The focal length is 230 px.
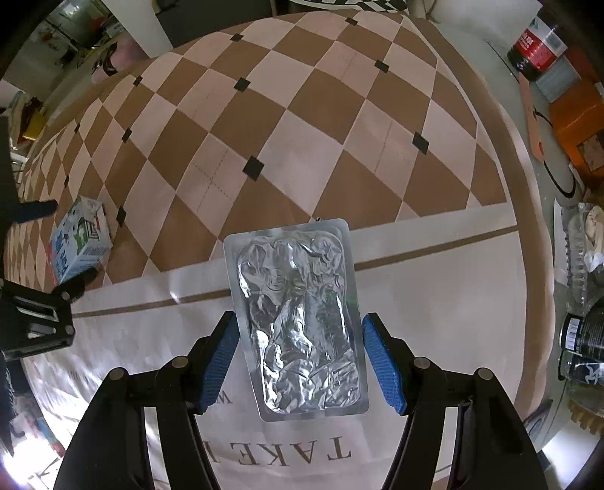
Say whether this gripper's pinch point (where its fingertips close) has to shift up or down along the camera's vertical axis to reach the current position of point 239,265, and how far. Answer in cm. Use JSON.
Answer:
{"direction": "up", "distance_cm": 3.1}

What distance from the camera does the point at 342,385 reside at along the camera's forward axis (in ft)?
0.350

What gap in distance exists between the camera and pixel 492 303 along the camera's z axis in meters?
0.141

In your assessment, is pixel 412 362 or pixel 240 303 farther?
pixel 240 303

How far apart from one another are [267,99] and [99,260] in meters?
0.217

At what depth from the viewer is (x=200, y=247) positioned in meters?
0.159

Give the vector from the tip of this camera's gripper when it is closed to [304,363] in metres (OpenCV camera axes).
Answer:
(0.001, 0.018, -0.022)

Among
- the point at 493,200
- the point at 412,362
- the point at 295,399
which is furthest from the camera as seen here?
the point at 493,200

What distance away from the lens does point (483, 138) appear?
0.148 metres

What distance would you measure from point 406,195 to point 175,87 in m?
0.242

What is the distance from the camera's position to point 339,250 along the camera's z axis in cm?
11.1

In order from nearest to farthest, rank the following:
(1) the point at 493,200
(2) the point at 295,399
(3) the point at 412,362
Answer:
(3) the point at 412,362 → (2) the point at 295,399 → (1) the point at 493,200

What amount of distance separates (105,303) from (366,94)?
0.302 m

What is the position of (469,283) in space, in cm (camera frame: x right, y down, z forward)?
(13.0, 2.2, 14.4)

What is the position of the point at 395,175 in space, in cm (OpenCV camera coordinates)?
(6.8, -5.7, 15.1)

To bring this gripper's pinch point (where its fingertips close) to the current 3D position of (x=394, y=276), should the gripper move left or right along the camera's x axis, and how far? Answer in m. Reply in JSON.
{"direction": "right", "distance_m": 0.062}

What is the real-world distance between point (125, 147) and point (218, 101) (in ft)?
0.360

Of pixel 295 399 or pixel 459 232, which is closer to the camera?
pixel 295 399

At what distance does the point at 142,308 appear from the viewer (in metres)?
0.159

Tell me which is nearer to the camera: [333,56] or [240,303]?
[240,303]

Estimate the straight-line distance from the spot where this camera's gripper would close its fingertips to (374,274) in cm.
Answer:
5.7

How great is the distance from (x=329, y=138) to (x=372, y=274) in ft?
0.333

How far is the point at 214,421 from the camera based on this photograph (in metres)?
0.149

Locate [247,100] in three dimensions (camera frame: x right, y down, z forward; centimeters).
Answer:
(-4.4, -12.9, 16.1)

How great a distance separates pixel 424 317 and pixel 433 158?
0.120 metres

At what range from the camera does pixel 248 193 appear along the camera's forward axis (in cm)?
15.8

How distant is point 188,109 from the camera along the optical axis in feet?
0.538
